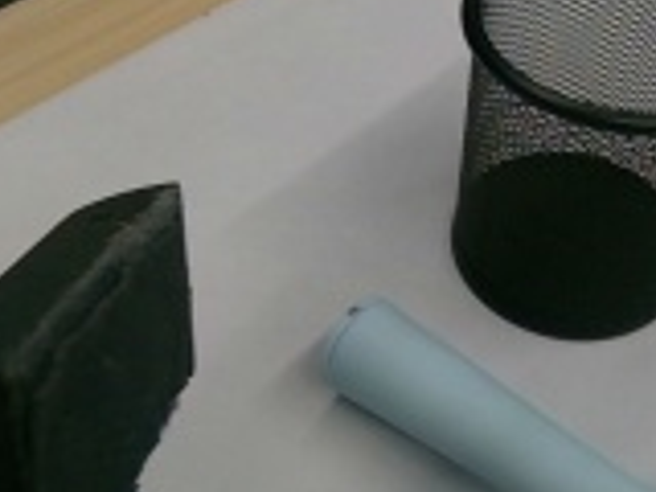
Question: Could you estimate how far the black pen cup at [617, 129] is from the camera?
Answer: 21.0 centimetres

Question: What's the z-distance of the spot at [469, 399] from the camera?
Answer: 24.2 centimetres

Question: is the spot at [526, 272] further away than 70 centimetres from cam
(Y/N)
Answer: N

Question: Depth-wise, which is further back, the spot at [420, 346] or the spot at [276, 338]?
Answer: the spot at [276, 338]

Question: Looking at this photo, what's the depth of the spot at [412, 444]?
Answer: 26.7 centimetres

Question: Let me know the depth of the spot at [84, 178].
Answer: 34.1 centimetres

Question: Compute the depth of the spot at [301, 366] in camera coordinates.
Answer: 28.6 centimetres

